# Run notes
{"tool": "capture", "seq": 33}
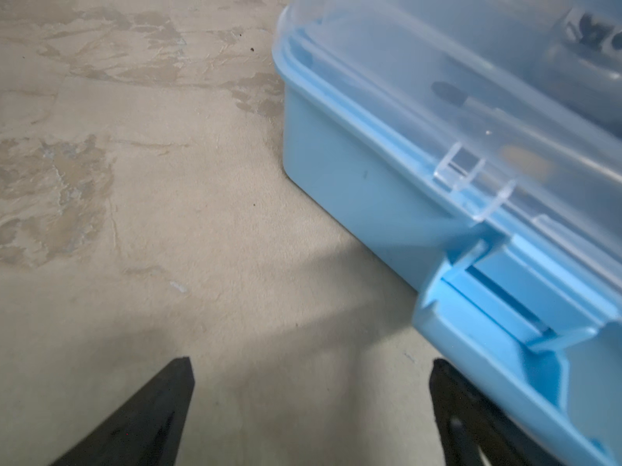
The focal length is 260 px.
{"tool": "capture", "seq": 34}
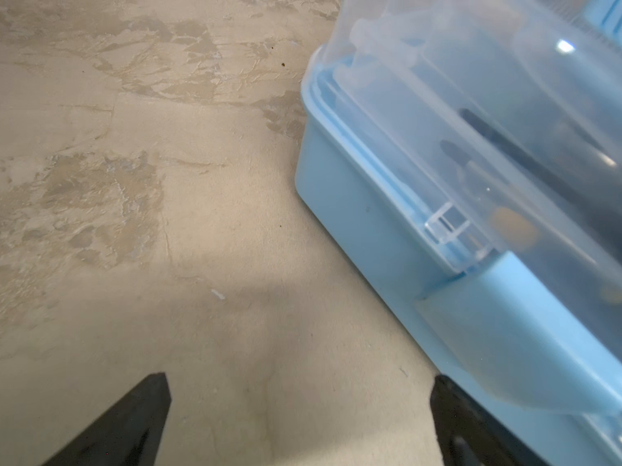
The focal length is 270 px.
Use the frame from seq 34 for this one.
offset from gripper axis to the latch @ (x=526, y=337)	7.7 cm right / 1.8 cm up
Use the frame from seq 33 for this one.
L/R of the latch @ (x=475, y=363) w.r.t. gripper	Right
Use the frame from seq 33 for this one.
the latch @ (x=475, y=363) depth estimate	6.7 cm
